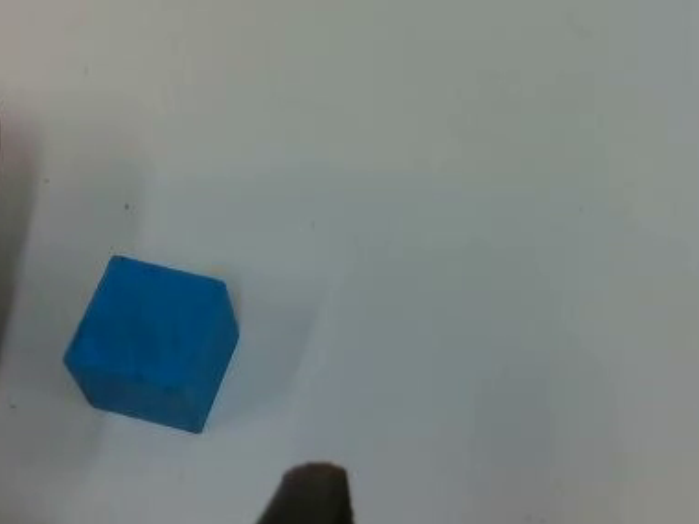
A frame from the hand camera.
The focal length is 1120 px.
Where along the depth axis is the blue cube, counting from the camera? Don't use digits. seventeen inches
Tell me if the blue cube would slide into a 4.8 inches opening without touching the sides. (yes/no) yes
